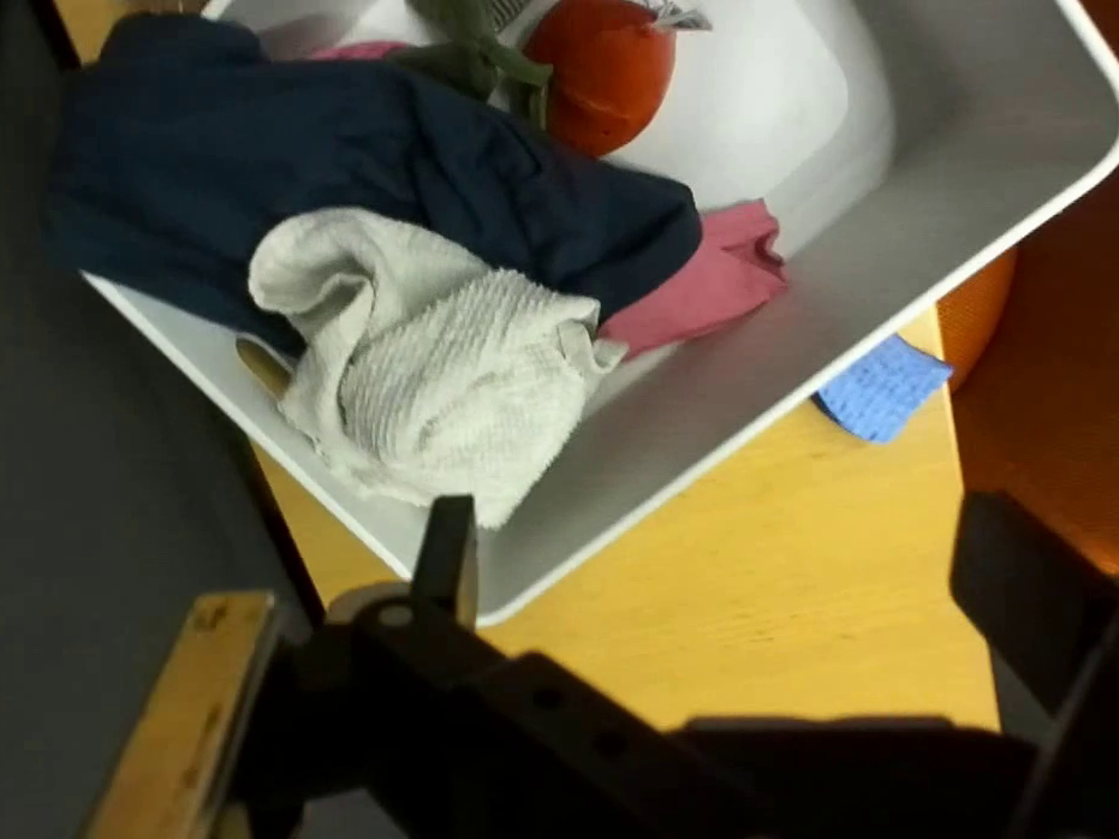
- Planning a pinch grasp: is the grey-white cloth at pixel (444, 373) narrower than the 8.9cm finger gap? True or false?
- False
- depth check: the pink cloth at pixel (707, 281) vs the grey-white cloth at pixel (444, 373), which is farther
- The pink cloth
